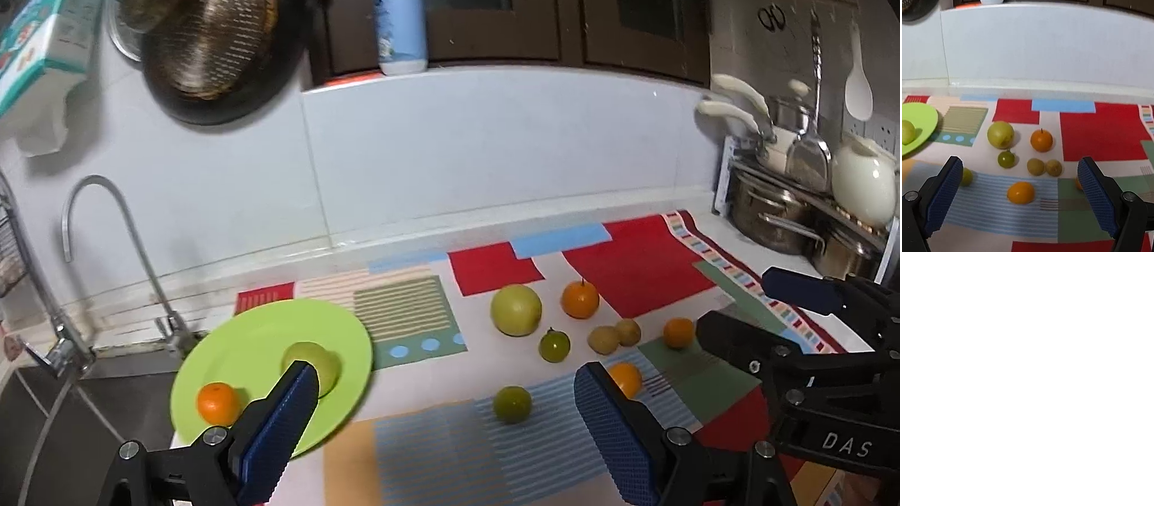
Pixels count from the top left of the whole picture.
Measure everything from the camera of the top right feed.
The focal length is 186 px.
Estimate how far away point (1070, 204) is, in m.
0.233
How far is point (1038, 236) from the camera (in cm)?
19.3
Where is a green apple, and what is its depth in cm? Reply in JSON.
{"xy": [903, 131], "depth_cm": 31.2}
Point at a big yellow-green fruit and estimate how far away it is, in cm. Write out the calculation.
Location: (1000, 134)
Edges: (986, 135), (1014, 135)
Size in pixels = 1014 − 986 = 28 px
True size ≈ 5.0 cm
Distance = focal length × true size / size in pixels = 186 × 5.0 / 28 = 33.2 cm
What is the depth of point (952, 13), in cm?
39.4
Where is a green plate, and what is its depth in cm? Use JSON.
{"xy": [921, 114], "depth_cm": 41.7}
